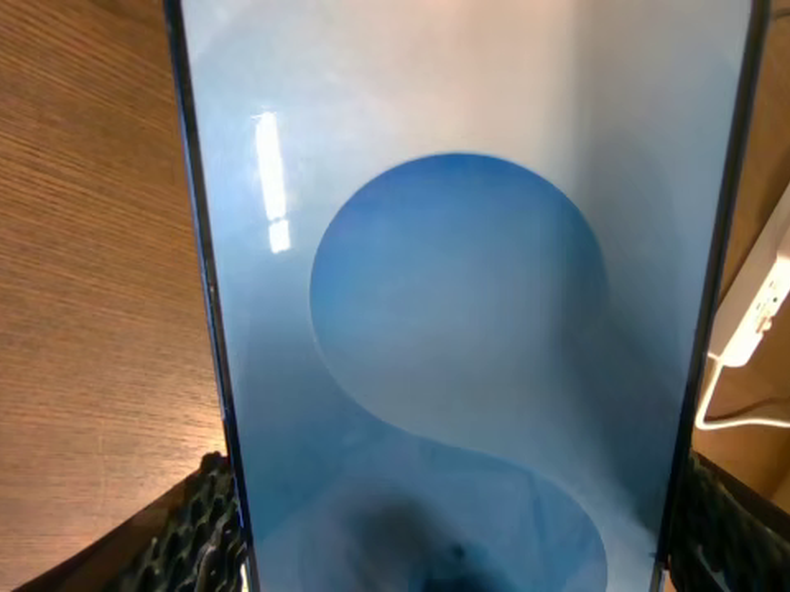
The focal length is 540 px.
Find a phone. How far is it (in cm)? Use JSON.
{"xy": [466, 155], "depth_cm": 7.1}
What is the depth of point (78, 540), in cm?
25.8
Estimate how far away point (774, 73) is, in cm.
38.8
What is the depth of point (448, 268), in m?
0.076
